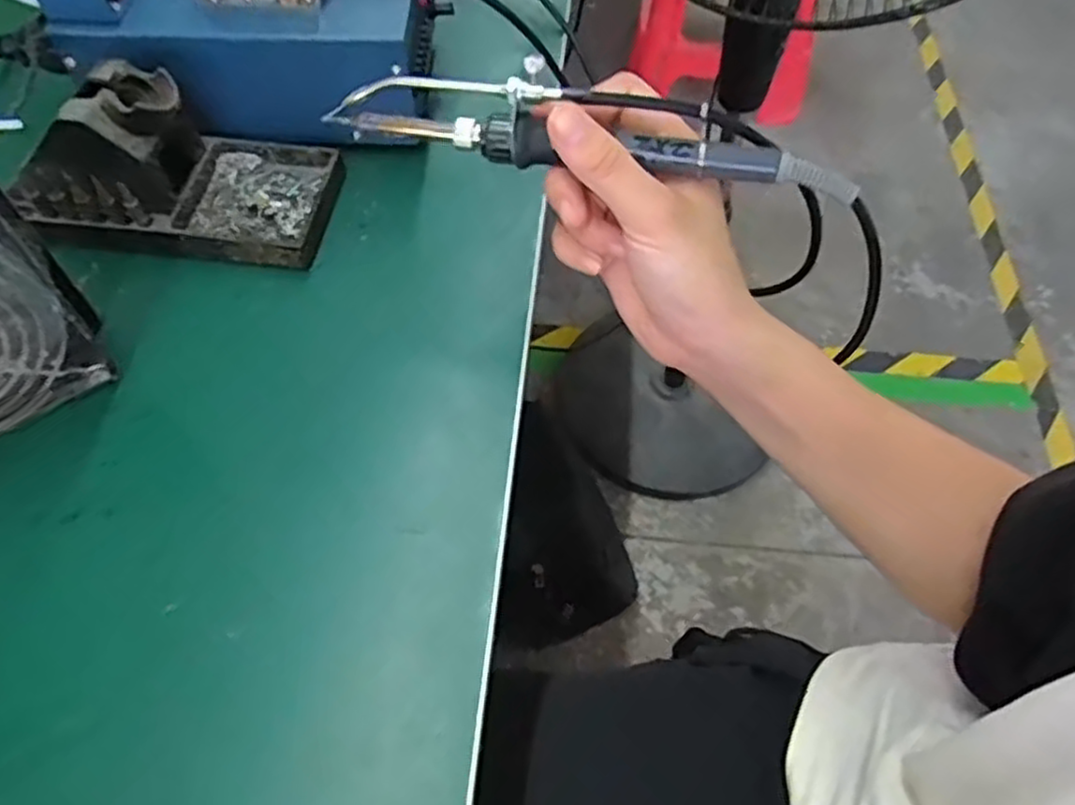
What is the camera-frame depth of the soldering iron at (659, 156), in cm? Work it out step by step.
Opposite edges: (331, 109), (859, 189)
Physical size across the line of sight ≈ 21.1 cm
Apparent size = √((859 − 331)² + (189 − 109)²) = 534 px
Focal length ≈ 740 px
Depth = focal length × physical size / apparent size = 740 × 21.1 / 534 = 29.2 cm
